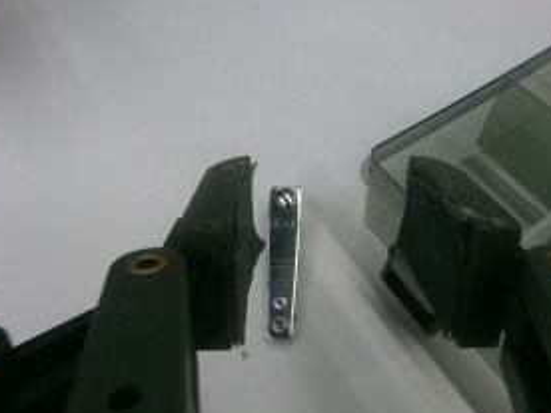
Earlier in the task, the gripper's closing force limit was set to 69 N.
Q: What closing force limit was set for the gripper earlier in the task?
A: The gripper's closing force limit was set to 69 N.
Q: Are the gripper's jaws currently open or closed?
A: Open, with a gap between them.
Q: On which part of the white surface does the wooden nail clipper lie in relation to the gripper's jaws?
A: The nail clipper is metal rather than wooden, and it lies between the two jaws, nearer to the left one.
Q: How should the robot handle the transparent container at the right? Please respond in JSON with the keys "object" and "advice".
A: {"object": "transparent container", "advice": "Avoid striking its rim with the right jaw, and apply only gentle force if gripping its wall."}
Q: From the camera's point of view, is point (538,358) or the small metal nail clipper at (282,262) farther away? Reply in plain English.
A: The small metal nail clipper at (282,262) is further away.
